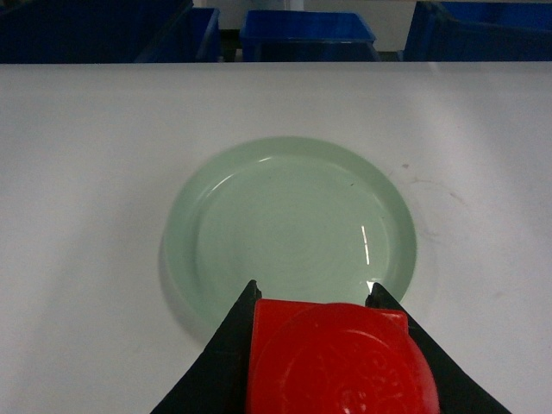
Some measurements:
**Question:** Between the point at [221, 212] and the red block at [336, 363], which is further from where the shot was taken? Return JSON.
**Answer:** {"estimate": "point at [221, 212]"}

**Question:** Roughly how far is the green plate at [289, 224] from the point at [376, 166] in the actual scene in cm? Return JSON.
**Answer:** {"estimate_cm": 10.7}

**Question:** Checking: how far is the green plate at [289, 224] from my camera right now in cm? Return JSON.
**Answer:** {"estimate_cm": 27.5}

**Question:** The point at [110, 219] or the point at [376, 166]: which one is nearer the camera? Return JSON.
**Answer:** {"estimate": "point at [110, 219]"}

